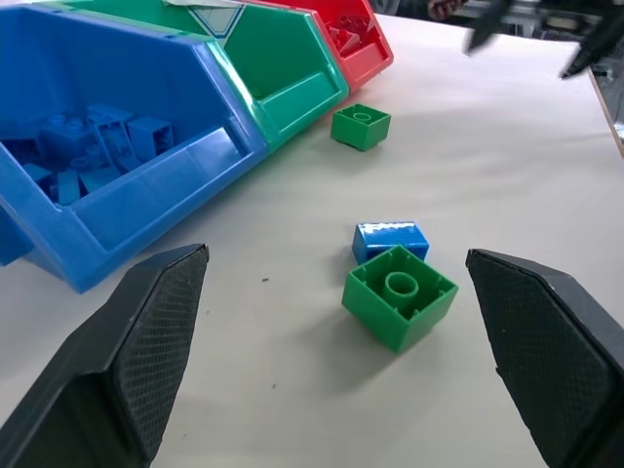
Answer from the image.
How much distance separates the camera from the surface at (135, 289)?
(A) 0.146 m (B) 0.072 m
B

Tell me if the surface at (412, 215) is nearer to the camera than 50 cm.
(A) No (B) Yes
B

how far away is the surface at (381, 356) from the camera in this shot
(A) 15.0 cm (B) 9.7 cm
A

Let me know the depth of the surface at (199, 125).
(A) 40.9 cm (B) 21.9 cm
B

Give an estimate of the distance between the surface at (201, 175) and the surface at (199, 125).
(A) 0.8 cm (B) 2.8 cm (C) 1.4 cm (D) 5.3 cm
D

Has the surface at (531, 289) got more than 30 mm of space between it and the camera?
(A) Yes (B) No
A

